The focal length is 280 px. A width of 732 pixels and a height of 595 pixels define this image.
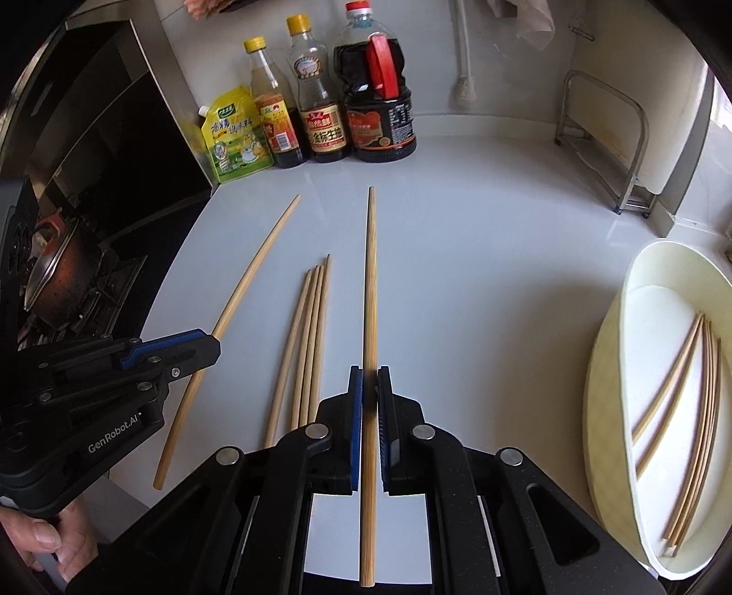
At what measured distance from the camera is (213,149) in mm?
418

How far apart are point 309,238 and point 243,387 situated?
18.1 centimetres

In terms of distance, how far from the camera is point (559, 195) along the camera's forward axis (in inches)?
11.61

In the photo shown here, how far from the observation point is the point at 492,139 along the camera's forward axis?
394 mm

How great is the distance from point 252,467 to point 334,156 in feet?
1.474

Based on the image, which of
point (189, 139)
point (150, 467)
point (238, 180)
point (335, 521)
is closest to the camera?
point (335, 521)

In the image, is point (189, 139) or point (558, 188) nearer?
point (558, 188)

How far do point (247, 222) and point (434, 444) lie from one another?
38.7 cm

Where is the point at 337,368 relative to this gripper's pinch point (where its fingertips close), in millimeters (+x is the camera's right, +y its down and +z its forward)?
(-25, 9, 94)

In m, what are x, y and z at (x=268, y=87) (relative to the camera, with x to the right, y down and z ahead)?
(-0.150, -0.341, 0.306)

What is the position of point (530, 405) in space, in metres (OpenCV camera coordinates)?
(0.123, 0.071, 0.179)

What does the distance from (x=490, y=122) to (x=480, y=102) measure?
0.142 ft

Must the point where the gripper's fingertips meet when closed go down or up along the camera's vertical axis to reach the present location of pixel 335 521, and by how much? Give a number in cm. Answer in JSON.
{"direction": "down", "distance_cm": 11.3}

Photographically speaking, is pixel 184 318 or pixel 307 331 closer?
pixel 307 331

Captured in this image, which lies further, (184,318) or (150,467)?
(184,318)

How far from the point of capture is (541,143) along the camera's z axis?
37.7 cm

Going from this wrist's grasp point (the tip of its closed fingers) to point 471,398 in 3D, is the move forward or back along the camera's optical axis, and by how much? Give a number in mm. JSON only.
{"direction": "forward", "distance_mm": 63}

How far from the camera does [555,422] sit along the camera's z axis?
0.167 metres

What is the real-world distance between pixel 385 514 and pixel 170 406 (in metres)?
0.231

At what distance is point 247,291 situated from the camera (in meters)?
0.288

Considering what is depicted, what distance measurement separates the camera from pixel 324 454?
0.072 metres

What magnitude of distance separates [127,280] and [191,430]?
0.344 m

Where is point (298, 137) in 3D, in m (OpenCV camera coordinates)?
(-0.115, -0.290, 0.390)

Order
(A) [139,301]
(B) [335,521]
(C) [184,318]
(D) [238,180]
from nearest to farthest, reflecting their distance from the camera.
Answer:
(B) [335,521]
(C) [184,318]
(A) [139,301]
(D) [238,180]

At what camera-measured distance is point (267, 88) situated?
0.306m

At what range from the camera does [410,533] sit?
0.147m

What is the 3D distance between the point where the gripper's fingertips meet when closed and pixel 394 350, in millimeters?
97
